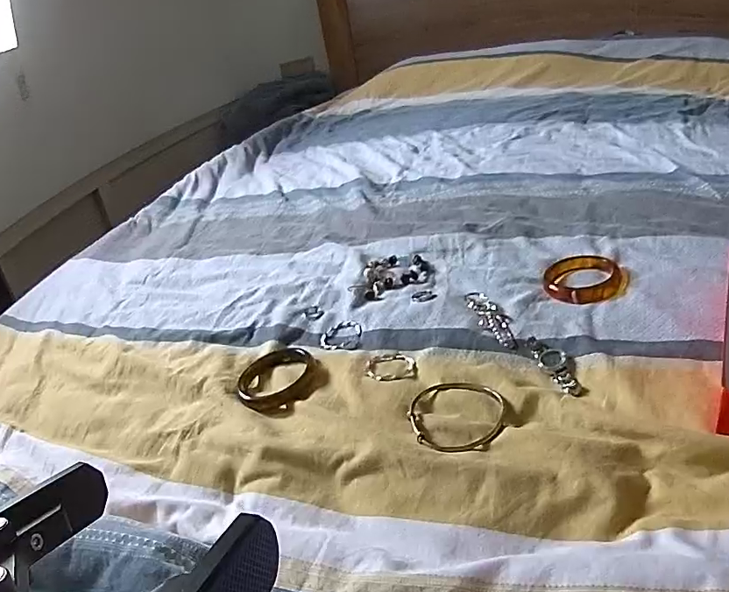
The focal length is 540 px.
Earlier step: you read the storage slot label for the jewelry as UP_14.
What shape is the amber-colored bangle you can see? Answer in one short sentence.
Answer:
It is a round ring.
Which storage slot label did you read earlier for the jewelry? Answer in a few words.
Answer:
Slot label UP_14
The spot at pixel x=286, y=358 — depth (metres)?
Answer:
0.49
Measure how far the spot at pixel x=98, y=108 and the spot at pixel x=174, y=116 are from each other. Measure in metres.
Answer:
0.38
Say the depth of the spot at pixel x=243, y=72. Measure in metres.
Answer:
2.28
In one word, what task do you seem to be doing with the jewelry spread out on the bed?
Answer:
Sorting
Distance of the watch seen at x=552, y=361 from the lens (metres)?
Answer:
0.39
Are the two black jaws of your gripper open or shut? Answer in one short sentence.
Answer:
The jaws are open.
